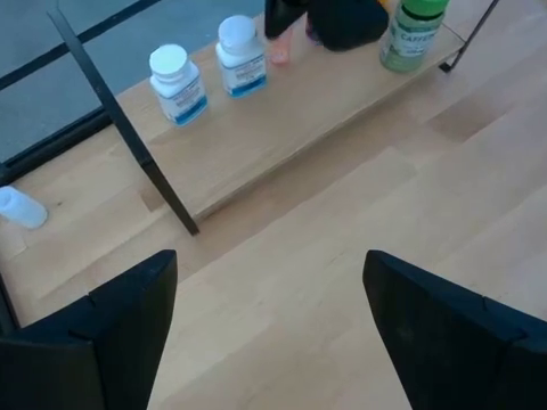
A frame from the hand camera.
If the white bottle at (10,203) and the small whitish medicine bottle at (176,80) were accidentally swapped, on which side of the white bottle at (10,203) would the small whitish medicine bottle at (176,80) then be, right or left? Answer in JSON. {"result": "left"}
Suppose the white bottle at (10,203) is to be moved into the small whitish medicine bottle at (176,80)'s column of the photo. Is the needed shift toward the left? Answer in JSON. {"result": "no"}
